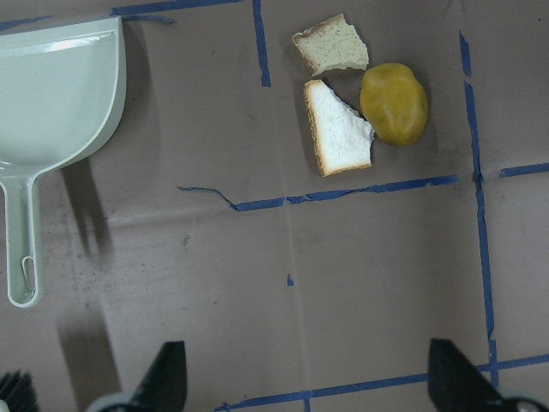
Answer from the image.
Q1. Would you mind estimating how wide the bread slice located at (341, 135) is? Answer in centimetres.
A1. 6.1 centimetres.

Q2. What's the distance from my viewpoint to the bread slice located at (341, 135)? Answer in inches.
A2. 17.9 inches.

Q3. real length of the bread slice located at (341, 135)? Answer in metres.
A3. 0.088 metres.

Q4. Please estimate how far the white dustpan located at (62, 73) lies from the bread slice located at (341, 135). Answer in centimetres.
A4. 32.4 centimetres.

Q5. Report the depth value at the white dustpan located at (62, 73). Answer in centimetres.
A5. 45.0 centimetres.

